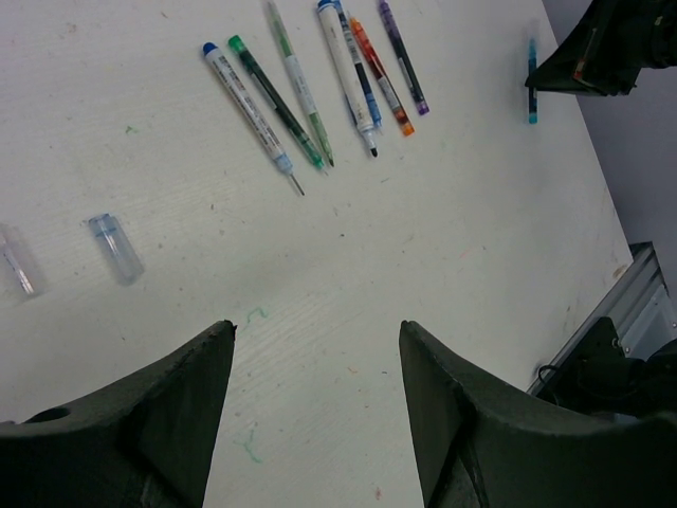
[request] What's the camera depth reading for the spot at (x=138, y=366)? (in mm)
[reply] 250 millimeters.
[request] Say whether the spot at (x=149, y=17) is located less than 560 millimeters from the camera that shot this. Answer yes or no.
[reply] Yes.
[request] Is the spot at (x=570, y=18) farther from the camera than the spot at (x=361, y=428), or is it the other way around?
[reply] The spot at (x=570, y=18).
